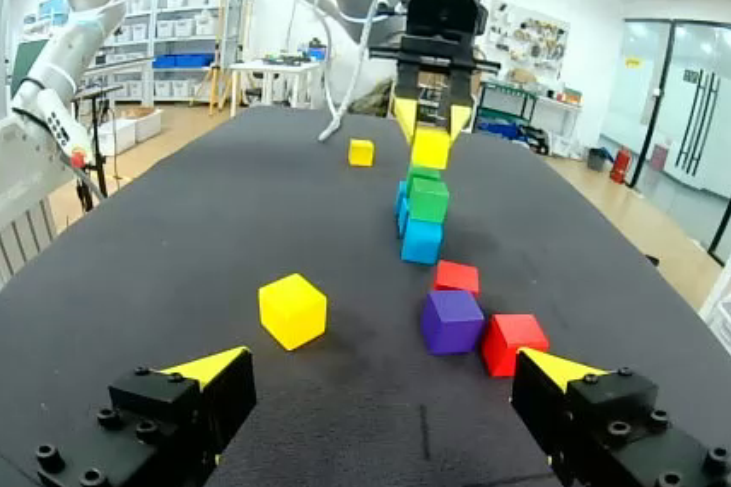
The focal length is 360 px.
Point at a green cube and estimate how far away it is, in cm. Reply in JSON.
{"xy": [429, 197], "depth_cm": 30.7}
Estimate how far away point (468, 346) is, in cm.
22.4
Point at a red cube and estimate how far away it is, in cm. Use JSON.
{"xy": [513, 332], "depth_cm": 20.7}
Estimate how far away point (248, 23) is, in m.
3.820
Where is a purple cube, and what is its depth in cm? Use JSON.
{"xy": [451, 323], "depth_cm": 21.0}
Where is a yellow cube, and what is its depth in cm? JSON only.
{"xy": [292, 306], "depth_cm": 19.7}
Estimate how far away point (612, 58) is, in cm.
414.9
